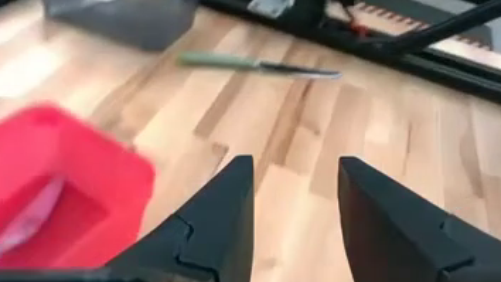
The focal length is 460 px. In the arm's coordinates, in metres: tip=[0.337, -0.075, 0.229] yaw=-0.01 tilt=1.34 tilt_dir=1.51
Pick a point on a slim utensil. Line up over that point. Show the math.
Slim utensil: pixel (23, 226)
Where the gripper would land: below the picture
Offset right in the picture ≈ -0.127 m
Offset up in the picture ≈ 0.134 m
Picture right, in the arm's axes = (cos(yaw), sin(yaw)) = (cos(-0.01), sin(-0.01)) = (1.000, -0.010)
Picture up, in the arm's axes = (-sin(yaw), cos(yaw)) = (0.010, 1.000)
Move = offset right × picture right + offset up × picture up = -0.127 × (1.000, -0.010) + 0.134 × (0.010, 1.000) = (-0.126, 0.135) m
New position = tip + move = (0.337, -0.075) + (-0.126, 0.135) = (0.211, 0.060) m
Length of the move = √((-0.126)² + 0.135²) = 0.185 m
Already lined up (within 0.02 m)? 0.185 ≥ 0.02, so no
